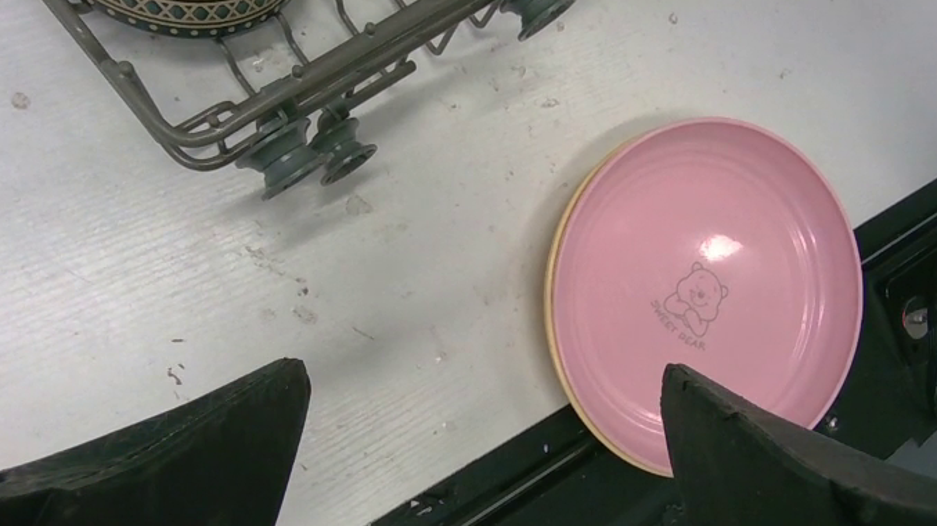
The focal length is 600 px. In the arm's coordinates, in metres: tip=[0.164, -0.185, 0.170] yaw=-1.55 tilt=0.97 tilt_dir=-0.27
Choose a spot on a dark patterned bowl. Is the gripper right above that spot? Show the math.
Dark patterned bowl: at (182, 0)
Going straight down, the gripper lands at: (374, 346)
Error right in the picture ≈ -0.083 m
Error up in the picture ≈ 0.135 m
Picture right, in the arm's axes = (cos(yaw), sin(yaw)) = (cos(-1.55), sin(-1.55)) = (0.021, -1.000)
Picture up, in the arm's axes = (-sin(yaw), cos(yaw)) = (1.000, 0.021)
Move = error right · picture right + error up · picture up = -0.083 · (0.021, -1.000) + 0.135 · (1.000, 0.021) = (0.133, 0.086) m
New position = tip + move = (0.164, -0.185) + (0.133, 0.086) = (0.297, -0.099) m
Length of the move = √(0.133² + 0.086²) = 0.158 m
Lined up (within 0.02 m)? 0.158 ≥ 0.02, so no
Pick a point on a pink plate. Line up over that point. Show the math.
Pink plate: at (703, 273)
Going straight down, the gripper lands at: (374, 346)
Error right in the picture ≈ 0.194 m
Error up in the picture ≈ 0.042 m
Picture right, in the arm's axes = (cos(yaw), sin(yaw)) = (cos(-1.55), sin(-1.55)) = (0.021, -1.000)
Picture up, in the arm's axes = (-sin(yaw), cos(yaw)) = (1.000, 0.021)
Move = error right · picture right + error up · picture up = 0.194 · (0.021, -1.000) + 0.042 · (1.000, 0.021) = (0.046, -0.193) m
New position = tip + move = (0.164, -0.185) + (0.046, -0.193) = (0.210, -0.378) m
Length of the move = √(0.046² + (-0.193)²) = 0.198 m
Lined up already (within 0.02 m)? 0.198 ≥ 0.02, so no
